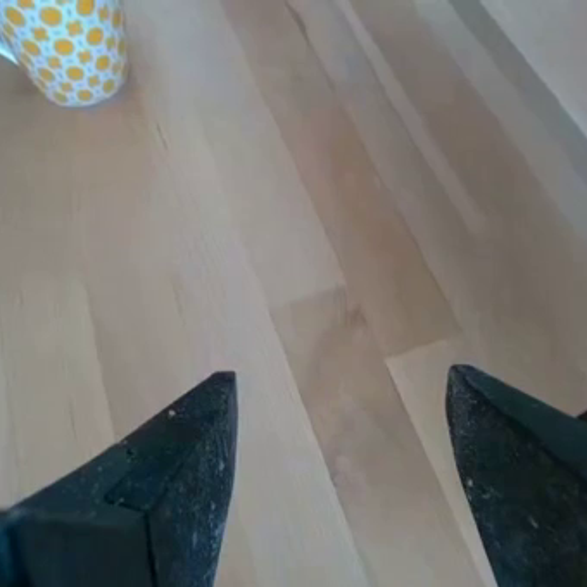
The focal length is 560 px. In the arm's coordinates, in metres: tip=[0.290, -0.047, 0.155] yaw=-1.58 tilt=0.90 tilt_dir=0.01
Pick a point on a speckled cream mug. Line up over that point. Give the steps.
Speckled cream mug: at (63, 35)
Where the gripper would land: (314, 543)
Gap right in the picture ~ -0.138 m
Gap up in the picture ~ 0.260 m
Picture right, in the arm's axes = (cos(yaw), sin(yaw)) = (cos(-1.58), sin(-1.58)) = (-0.009, -1.000)
Picture up, in the arm's axes = (-sin(yaw), cos(yaw)) = (1.000, -0.009)
Move = gap right * picture right + gap up * picture up = -0.138 * (-0.009, -1.000) + 0.260 * (1.000, -0.009) = (0.261, 0.136) m
New position = tip + move = (0.290, -0.047) + (0.261, 0.136) = (0.551, 0.089) m
Distance to move = sqrt(0.261**2 + 0.136**2) = 0.294 m
Lined up before moving (within 0.02 m)? 0.294 >= 0.02, so no
